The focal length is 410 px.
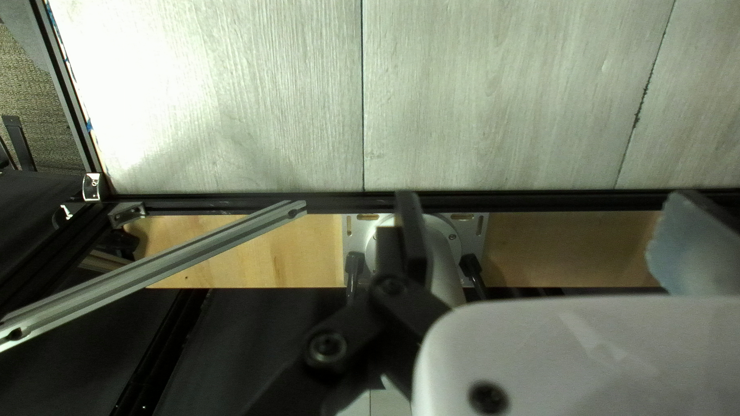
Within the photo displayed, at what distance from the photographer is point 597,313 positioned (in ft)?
0.26

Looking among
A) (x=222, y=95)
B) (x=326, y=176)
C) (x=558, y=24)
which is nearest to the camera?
(x=558, y=24)

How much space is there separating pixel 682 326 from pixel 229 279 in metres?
0.57

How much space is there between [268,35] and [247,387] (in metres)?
0.60

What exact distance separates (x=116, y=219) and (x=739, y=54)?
0.70m

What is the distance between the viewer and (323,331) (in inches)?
3.92

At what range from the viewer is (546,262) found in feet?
1.86

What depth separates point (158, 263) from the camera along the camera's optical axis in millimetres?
397

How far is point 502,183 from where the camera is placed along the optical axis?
50.4 cm

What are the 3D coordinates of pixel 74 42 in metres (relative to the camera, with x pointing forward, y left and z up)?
(0.421, 0.295, 0.166)

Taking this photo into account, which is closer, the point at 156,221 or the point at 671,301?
the point at 671,301

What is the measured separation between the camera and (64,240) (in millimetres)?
433

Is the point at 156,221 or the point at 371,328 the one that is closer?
the point at 371,328

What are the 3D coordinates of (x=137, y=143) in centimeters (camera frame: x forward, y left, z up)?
(47.7, 26.2, 7.2)

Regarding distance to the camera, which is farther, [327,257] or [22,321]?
[327,257]

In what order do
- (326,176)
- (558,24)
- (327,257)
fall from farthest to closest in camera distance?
(327,257) → (326,176) → (558,24)

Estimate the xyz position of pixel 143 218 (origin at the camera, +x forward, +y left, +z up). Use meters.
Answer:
(0.523, 0.279, -0.016)

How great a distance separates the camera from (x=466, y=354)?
0.243 feet

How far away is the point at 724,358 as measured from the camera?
71mm

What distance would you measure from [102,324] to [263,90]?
689 mm

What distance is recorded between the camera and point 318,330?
103 millimetres

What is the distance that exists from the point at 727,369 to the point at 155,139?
0.52m

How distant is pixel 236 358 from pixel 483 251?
51.9 centimetres
